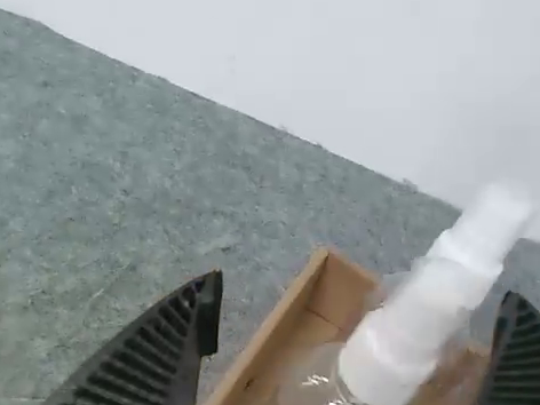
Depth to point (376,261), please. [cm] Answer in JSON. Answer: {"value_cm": 42.3}
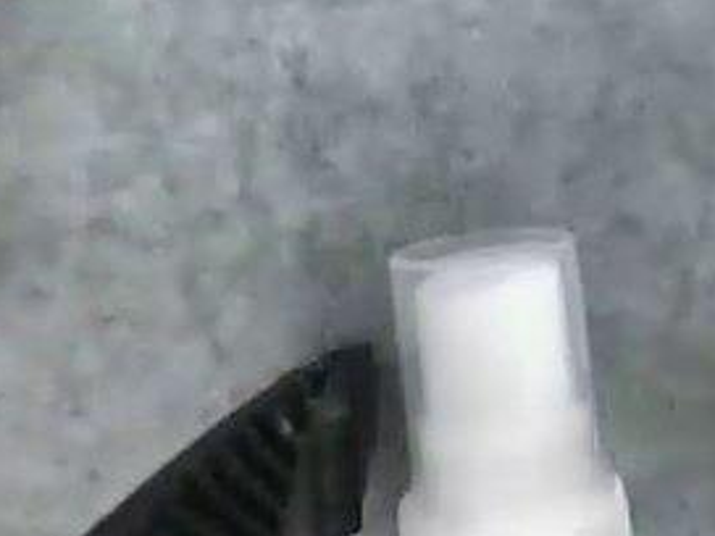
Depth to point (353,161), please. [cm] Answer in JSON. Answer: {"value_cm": 11.8}
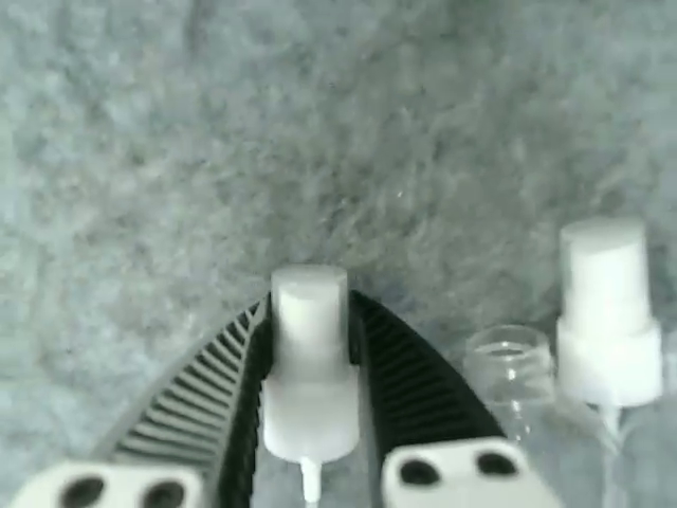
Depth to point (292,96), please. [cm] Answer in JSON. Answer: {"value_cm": 12.1}
